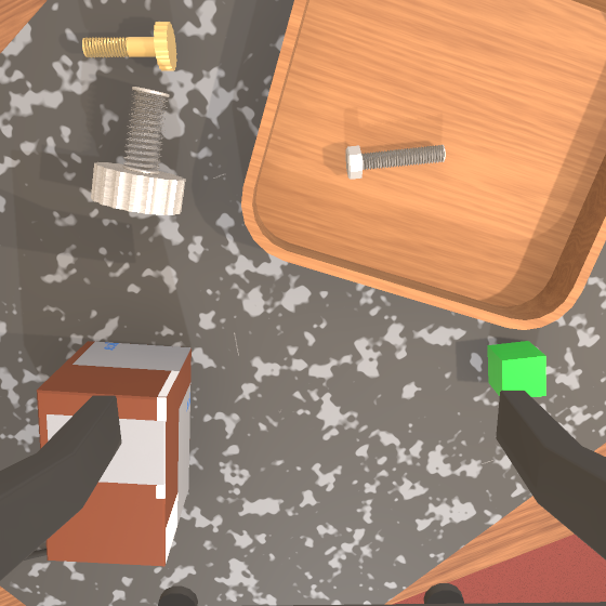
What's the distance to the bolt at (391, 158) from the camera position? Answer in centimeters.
Maybe 25.0 cm.
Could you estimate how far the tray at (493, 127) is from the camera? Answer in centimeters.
The tray at (493, 127) sits about 25.5 cm away.
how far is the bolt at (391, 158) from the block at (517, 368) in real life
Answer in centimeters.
About 11.7 cm apart.
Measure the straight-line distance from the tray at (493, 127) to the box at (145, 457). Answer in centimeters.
21.3 cm
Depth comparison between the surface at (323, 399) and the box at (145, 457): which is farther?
The farther one is the surface at (323, 399).
